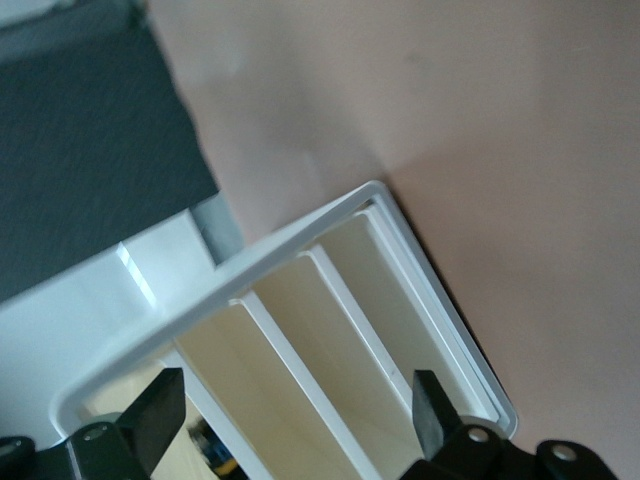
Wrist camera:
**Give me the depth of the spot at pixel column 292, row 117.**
0.418 meters.

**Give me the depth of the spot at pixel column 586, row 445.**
0.327 meters.

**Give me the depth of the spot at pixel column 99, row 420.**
0.109 meters.

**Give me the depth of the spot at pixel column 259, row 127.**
0.487 meters.

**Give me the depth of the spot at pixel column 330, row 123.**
0.372 meters.

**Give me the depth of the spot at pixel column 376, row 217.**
0.347 meters.

